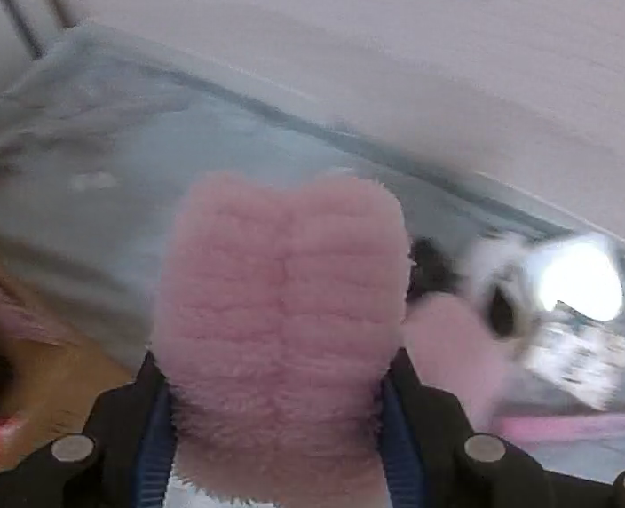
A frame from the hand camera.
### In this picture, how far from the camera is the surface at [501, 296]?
0.288 m.

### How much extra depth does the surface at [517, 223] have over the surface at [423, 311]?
0.043 m.

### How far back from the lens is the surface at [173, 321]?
0.093 m.

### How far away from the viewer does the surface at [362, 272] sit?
0.090 m.

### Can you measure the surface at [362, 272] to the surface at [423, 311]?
0.193 m.

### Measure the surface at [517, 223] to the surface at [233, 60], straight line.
0.216 m.

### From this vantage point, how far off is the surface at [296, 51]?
0.317 m.

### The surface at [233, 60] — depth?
0.357 m.

